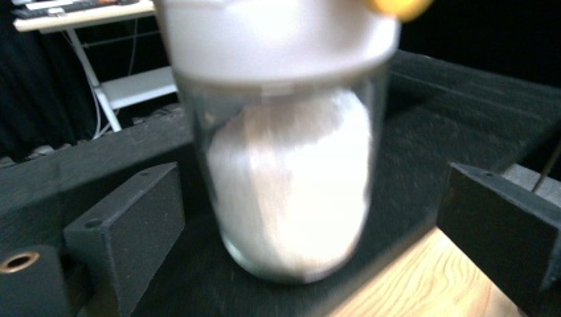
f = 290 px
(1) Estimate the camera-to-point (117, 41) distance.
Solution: ~1.49 m
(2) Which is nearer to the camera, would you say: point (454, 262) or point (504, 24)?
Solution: Point (454, 262)
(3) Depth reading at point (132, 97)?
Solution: ~1.55 m
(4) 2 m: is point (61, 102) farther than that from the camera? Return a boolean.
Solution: False
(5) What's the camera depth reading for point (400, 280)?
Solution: ~0.30 m
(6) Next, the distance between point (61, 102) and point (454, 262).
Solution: ~1.77 m
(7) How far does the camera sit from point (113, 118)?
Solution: ~1.51 m
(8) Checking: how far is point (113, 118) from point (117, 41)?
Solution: ~0.40 m
